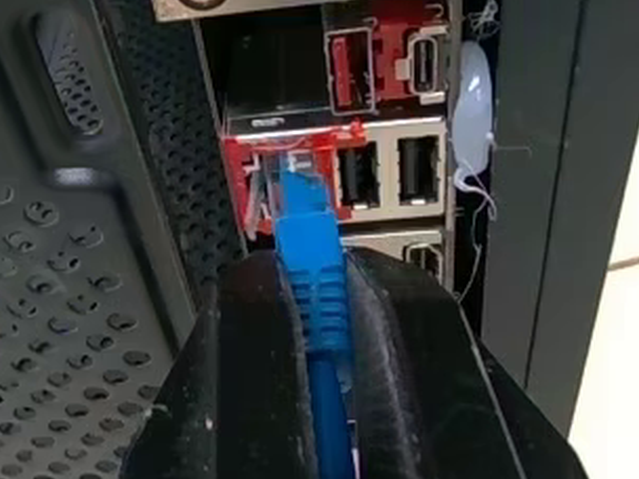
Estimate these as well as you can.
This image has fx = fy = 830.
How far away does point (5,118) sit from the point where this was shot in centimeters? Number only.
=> 10.8
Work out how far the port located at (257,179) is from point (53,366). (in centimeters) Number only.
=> 5.6
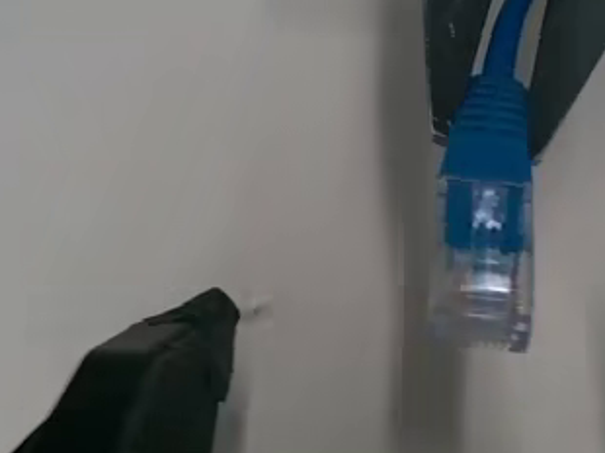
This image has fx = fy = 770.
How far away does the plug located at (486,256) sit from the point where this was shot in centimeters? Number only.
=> 8.7
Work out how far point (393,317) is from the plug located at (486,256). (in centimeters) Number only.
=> 5.0
